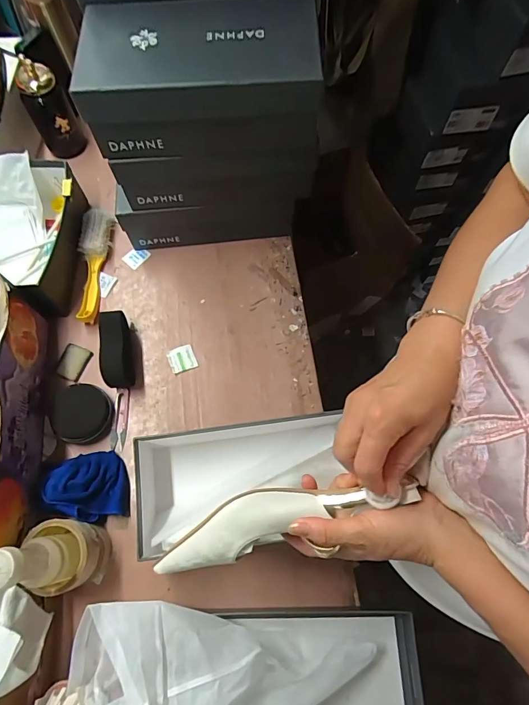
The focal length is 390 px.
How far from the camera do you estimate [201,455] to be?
1.926ft

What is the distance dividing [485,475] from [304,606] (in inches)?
15.26

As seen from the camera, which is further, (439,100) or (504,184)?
(439,100)

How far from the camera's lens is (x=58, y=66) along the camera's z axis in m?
0.781

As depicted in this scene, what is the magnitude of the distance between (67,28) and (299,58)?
0.546 m

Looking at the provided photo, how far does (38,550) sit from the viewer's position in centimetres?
42.3

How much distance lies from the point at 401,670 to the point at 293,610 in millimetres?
153

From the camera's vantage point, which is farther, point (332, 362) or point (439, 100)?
point (332, 362)

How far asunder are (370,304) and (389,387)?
1054 mm

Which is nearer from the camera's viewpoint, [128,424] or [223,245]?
[128,424]

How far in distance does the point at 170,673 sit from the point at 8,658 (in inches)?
6.83

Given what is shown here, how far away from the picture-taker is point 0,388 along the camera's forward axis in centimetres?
49.2

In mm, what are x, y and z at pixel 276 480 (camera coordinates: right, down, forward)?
(15, 170, 495)

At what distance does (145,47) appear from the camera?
1.640ft

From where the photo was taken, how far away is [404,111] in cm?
106.3

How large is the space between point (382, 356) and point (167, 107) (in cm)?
109.8

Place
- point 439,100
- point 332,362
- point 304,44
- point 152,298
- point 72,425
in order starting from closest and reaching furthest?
point 304,44
point 72,425
point 152,298
point 439,100
point 332,362

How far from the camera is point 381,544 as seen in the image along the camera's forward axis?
0.982 feet

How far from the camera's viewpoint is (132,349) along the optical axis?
25.55 inches

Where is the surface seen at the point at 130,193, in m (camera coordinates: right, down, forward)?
(-0.208, -0.242, 0.614)

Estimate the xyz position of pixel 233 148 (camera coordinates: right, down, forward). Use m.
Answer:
(-0.043, -0.271, 0.545)

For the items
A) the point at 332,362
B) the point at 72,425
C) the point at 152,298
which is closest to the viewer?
the point at 72,425

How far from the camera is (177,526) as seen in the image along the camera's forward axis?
19.10 inches
